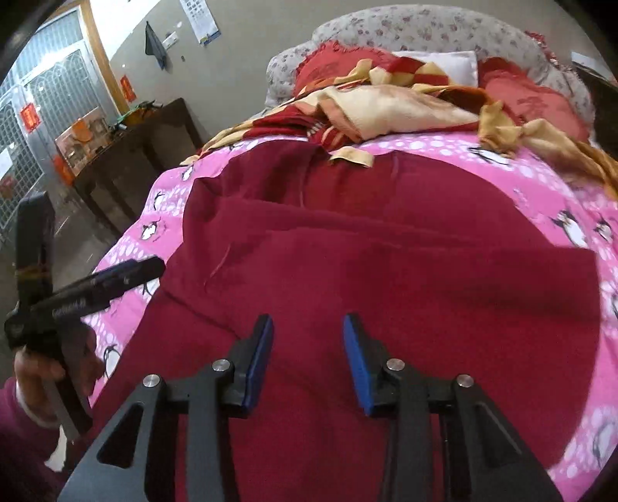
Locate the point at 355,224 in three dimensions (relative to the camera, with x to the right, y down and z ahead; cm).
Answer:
(3.7, -2.8, 18.8)

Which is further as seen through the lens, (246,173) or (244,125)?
(244,125)

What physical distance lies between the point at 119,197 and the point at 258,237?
4.735 feet

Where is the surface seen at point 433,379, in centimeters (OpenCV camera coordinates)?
(4.5, 4.3, 6.9)

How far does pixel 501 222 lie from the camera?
0.133 metres

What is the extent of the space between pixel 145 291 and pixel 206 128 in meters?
1.656

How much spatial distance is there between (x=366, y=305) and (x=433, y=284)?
4.8 cm

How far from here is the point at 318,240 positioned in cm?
19.8

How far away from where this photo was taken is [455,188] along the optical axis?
0.516 feet

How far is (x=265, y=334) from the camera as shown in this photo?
0.096 meters

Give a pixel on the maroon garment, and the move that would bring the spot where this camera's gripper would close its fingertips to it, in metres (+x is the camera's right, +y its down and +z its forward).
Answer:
(386,278), offset (0.053, -0.023, 0.031)

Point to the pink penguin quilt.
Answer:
(556,200)

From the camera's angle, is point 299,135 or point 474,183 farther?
point 299,135

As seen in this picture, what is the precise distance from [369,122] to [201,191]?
0.723ft

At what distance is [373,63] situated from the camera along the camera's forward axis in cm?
33.9

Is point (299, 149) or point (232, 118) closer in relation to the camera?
point (299, 149)

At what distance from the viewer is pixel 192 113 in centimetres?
136.9

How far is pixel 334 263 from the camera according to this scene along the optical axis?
0.593 feet

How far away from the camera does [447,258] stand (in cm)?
14.4
